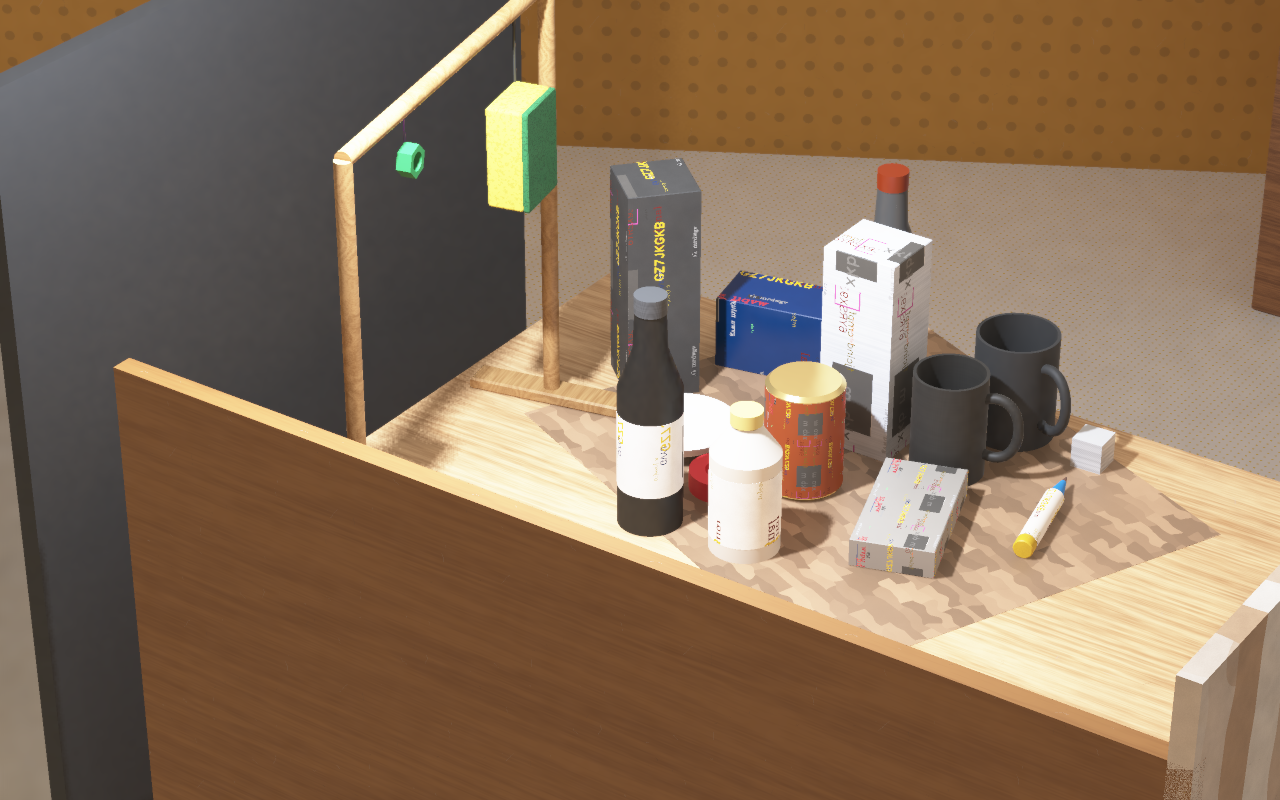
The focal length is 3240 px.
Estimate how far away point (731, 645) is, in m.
2.453
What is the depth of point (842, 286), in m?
2.961
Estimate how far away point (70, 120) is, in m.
2.772
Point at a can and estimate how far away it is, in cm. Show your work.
Position in the image: (807, 427)
Edge pixels: (805, 361), (805, 500)
Apparent size = 500 - 361 = 139 px
Real size ≈ 12.7 cm
Distance from the camera = focal length · real size / apparent size = 3240 · 12.7 / 139 = 296.0 cm
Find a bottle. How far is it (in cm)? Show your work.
Position in the image: (745, 488)
Edge pixels: (743, 563), (747, 401)
Apparent size = √((747 - 743)² + (563 - 401)²) = 162 px
Real size ≈ 14.8 cm
Distance from the camera = focal length · real size / apparent size = 3240 · 14.8 / 162 = 296.0 cm
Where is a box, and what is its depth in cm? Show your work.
Position in the image: (656, 256)
Edge pixels: (610, 275), (700, 275)
Apparent size = 700 - 610 = 90 px
Real size ≈ 9.1 cm
Distance from the camera = focal length · real size / apparent size = 3240 · 9.1 / 90 = 327.6 cm
